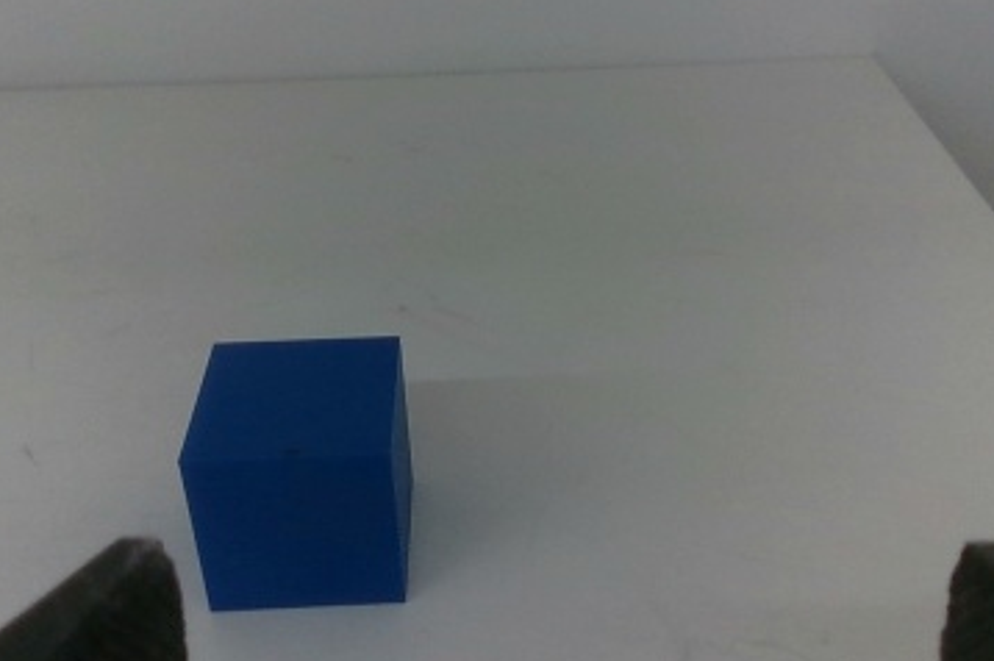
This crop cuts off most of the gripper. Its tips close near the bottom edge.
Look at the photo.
pointing line of jaws within 2 inches of the blue cube at (298, 470)
Answer yes or no.
no

Distance from the jaw tips to the blue cube at (298, 470) along the approach axis? Give it in inches. No need to be exact.
6 inches

